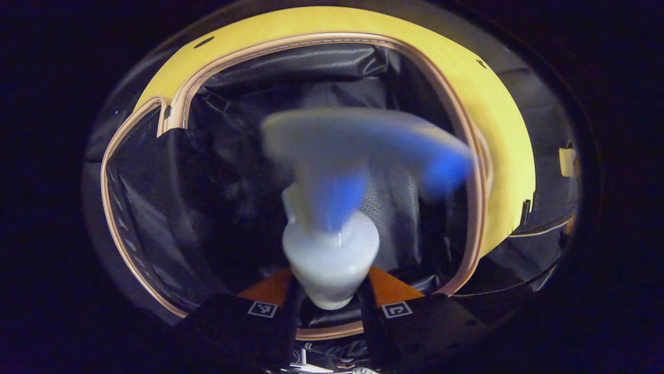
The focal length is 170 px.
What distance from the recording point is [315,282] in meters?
0.074

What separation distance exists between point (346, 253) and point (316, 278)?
0.068 ft

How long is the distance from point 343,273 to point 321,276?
0.034ft

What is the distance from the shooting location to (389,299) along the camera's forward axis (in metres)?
0.071

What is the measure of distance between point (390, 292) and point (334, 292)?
0.112 feet

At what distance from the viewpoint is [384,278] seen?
3.89 inches

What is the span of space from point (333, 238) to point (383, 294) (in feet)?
0.175

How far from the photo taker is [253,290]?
0.256ft

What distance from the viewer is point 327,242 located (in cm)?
7.4

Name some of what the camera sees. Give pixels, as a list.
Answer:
- yellow wooden table (498, 104)
- open suitcase (469, 156)

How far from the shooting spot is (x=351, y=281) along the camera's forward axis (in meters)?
0.076

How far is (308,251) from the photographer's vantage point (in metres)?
0.073

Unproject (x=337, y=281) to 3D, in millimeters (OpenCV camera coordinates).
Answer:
(1, 50, 71)

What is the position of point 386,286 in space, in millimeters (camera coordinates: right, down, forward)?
(32, 70, 88)

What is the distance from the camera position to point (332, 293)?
87 mm
